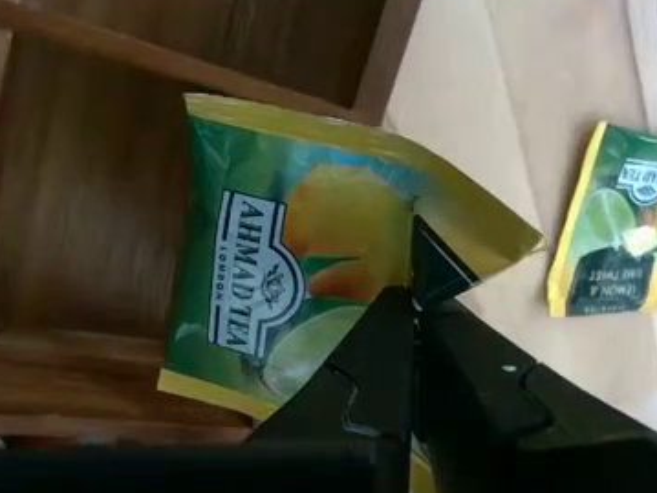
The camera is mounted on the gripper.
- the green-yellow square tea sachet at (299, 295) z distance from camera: 112 millimeters
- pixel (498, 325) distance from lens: 223 millimeters
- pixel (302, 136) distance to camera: 104 millimeters
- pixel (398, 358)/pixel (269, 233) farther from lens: Pixel (269, 233)
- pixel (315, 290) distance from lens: 111 millimeters
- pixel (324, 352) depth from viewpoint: 114 millimeters
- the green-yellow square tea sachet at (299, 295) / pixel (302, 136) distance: 29 millimeters
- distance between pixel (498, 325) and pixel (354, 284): 131 millimeters
